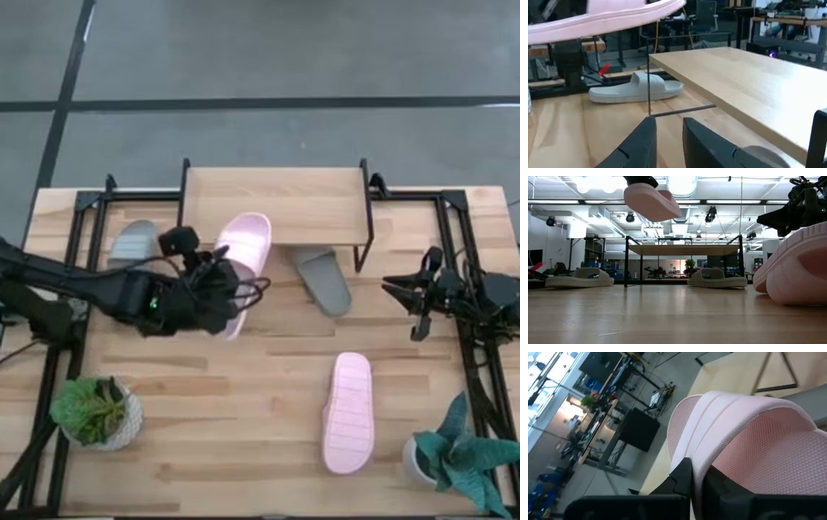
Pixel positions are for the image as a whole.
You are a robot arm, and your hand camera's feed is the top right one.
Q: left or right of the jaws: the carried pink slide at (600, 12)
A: Left, as far as I can tell.
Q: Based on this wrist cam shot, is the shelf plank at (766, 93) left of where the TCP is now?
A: nope
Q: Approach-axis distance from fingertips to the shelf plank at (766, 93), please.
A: I'd say 15.3 centimeters.
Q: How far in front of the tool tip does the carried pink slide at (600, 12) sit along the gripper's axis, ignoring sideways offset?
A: Roughly 22.8 centimeters ahead of the tips.
